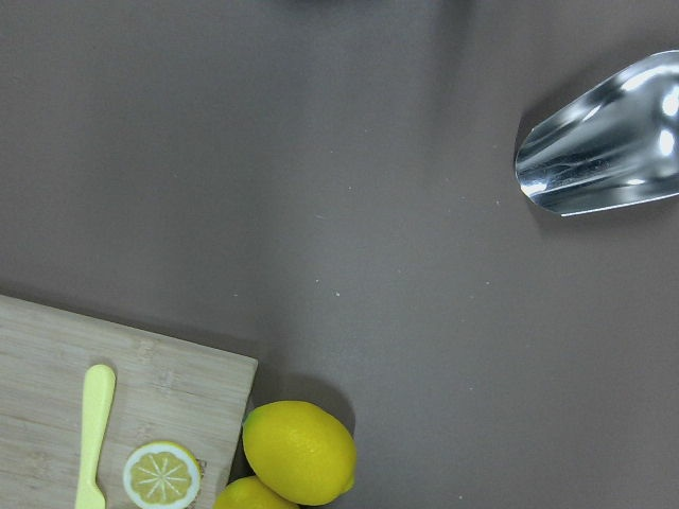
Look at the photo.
[INFO] the point at (x=260, y=183) observed depth: 37.8 centimeters
[INFO] the point at (x=325, y=50) observed depth: 36.8 centimeters
[INFO] the point at (x=594, y=119) observed depth: 35.6 centimeters
[INFO] the point at (x=100, y=70) observed depth: 36.5 centimeters
[INFO] the point at (x=301, y=338) observed depth: 39.2 centimeters
[INFO] the point at (x=385, y=158) observed depth: 37.8 centimeters
